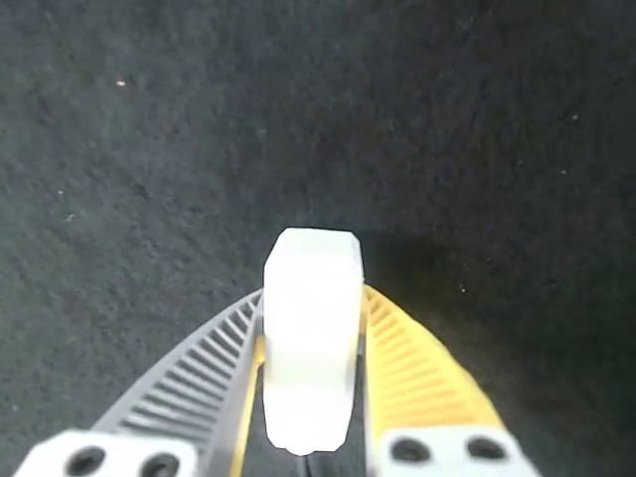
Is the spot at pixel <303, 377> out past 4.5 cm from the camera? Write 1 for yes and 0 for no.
1
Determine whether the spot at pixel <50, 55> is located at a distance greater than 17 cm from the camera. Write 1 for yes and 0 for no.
0
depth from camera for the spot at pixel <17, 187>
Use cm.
14.3 cm.
